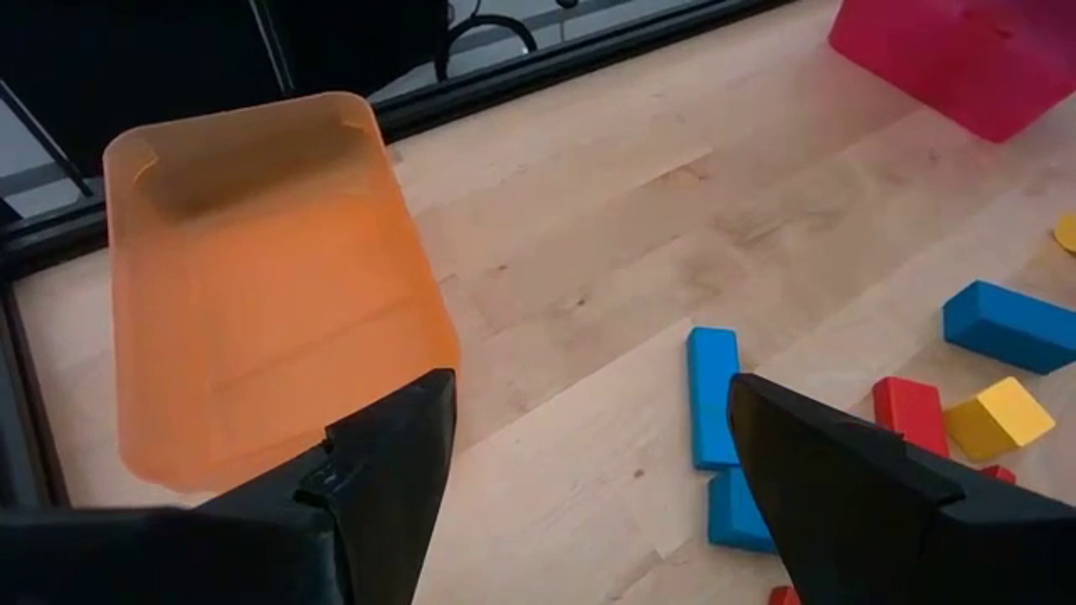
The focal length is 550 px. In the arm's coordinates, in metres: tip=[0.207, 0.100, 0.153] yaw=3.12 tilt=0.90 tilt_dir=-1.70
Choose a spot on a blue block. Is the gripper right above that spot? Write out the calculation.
Blue block: pixel (1002, 325)
Where the gripper would land: (517, 535)
Offset right in the image ≈ 0.271 m
Offset up in the image ≈ 0.111 m
Image right, in the arm's axes = (cos(yaw), sin(yaw)) = (cos(3.12), sin(3.12)) = (-1.000, 0.022)
Image up, in the arm's axes = (-sin(yaw), cos(yaw)) = (-0.022, -1.000)
Move = offset right * image right + offset up * image up = 0.271 * (-1.000, 0.022) + 0.111 * (-0.022, -1.000) = (-0.273, -0.105) m
Goal = tip + move = (0.207, 0.100) + (-0.273, -0.105) = (-0.066, -0.005) m
Length of the move = sqrt((-0.273)^2 + (-0.105)^2) = 0.292 m
Lined up (within 0.02 m)? 0.292 >= 0.02, so no
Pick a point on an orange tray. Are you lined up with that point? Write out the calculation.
Orange tray: pixel (281, 318)
Where the gripper would land: (517, 535)
Offset right in the image ≈ -0.131 m
Offset up in the image ≈ 0.107 m
Image right, in the arm's axes = (cos(yaw), sin(yaw)) = (cos(3.12), sin(3.12)) = (-1.000, 0.022)
Image up, in the arm's axes = (-sin(yaw), cos(yaw)) = (-0.022, -1.000)
Move = offset right * image right + offset up * image up = -0.131 * (-1.000, 0.022) + 0.107 * (-0.022, -1.000) = (0.129, -0.110) m
Goal = tip + move = (0.207, 0.100) + (0.129, -0.110) = (0.336, -0.010) m
Length of the move = sqrt(0.129^2 + (-0.110)^2) = 0.170 m
Lined up (within 0.02 m)? 0.170 >= 0.02, so no
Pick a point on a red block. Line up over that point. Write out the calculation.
Red block: pixel (905, 397)
Where the gripper would land: (517, 535)
Offset right in the image ≈ 0.207 m
Offset up in the image ≈ 0.070 m
Image right, in the arm's axes = (cos(yaw), sin(yaw)) = (cos(3.12), sin(3.12)) = (-1.000, 0.022)
Image up, in the arm's axes = (-sin(yaw), cos(yaw)) = (-0.022, -1.000)
Move = offset right * image right + offset up * image up = 0.207 * (-1.000, 0.022) + 0.070 * (-0.022, -1.000) = (-0.209, -0.065) m
Goal = tip + move = (0.207, 0.100) + (-0.209, -0.065) = (-0.002, 0.035) m
Length of the move = sqrt((-0.209)^2 + (-0.065)^2) = 0.219 m
Already lined up (within 0.02 m)? 0.219 >= 0.02, so no
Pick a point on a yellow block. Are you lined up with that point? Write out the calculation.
Yellow block: pixel (999, 420)
Where the gripper would land: (517, 535)
Offset right in the image ≈ 0.242 m
Offset up in the image ≈ 0.053 m
Image right, in the arm's axes = (cos(yaw), sin(yaw)) = (cos(3.12), sin(3.12)) = (-1.000, 0.022)
Image up, in the arm's axes = (-sin(yaw), cos(yaw)) = (-0.022, -1.000)
Move = offset right * image right + offset up * image up = 0.242 * (-1.000, 0.022) + 0.053 * (-0.022, -1.000) = (-0.243, -0.048) m
Goal = tip + move = (0.207, 0.100) + (-0.243, -0.048) = (-0.036, 0.052) m
Length of the move = sqrt((-0.243)^2 + (-0.048)^2) = 0.248 m
Lined up (within 0.02 m)? 0.248 >= 0.02, so no
